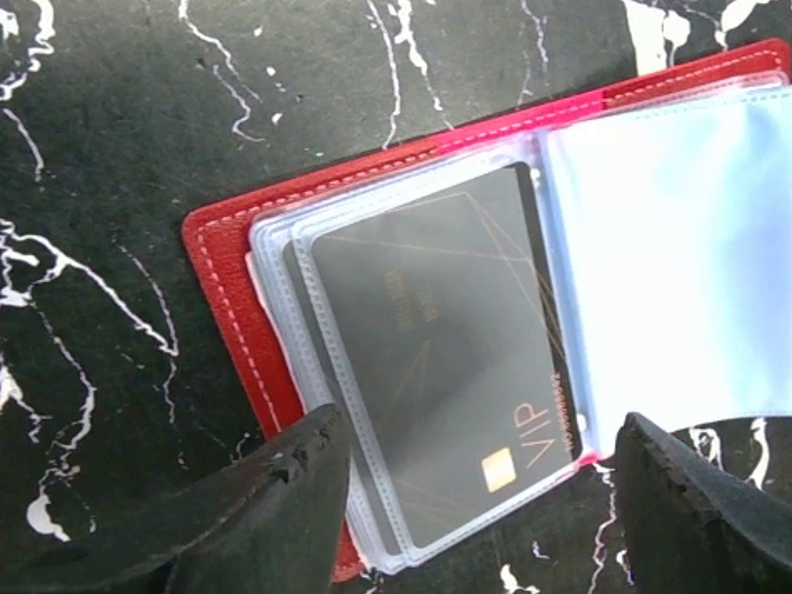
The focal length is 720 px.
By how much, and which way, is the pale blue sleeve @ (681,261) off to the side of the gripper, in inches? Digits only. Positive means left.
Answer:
-2.1
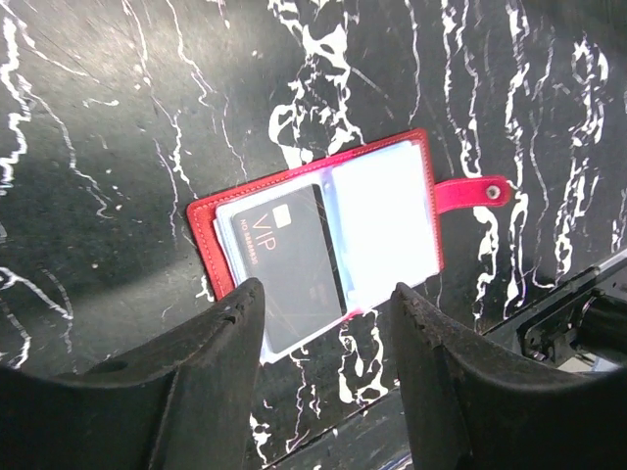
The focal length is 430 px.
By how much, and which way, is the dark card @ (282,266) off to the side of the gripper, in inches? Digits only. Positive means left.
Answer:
1.0
